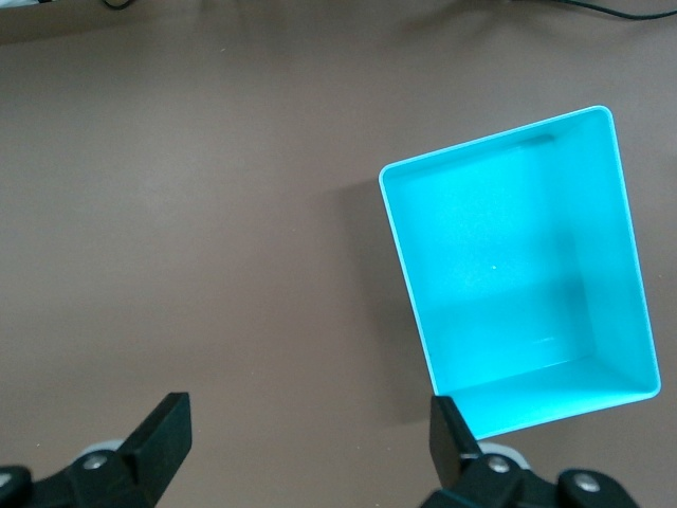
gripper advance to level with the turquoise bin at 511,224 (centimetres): 36
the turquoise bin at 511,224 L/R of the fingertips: right
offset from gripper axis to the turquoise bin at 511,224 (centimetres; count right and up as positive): [23, 6]
